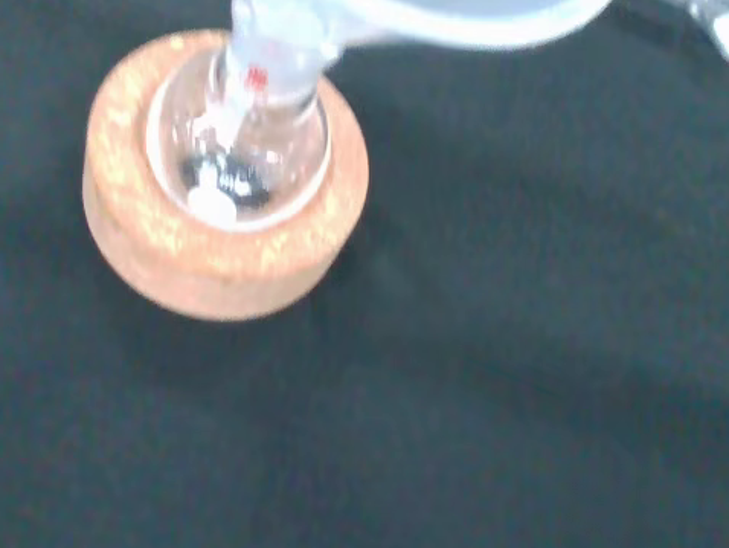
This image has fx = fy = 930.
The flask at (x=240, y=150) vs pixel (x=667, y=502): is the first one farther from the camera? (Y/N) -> N
